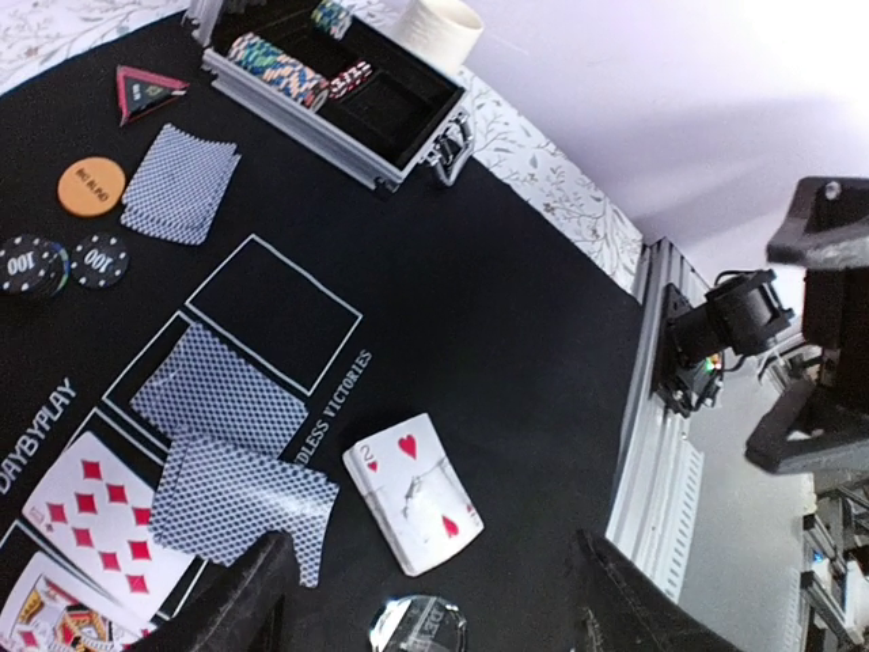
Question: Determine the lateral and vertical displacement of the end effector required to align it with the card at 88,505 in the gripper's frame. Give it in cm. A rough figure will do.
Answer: 17 to the left; 7 down

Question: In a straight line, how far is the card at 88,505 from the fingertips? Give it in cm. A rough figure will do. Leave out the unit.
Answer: 19

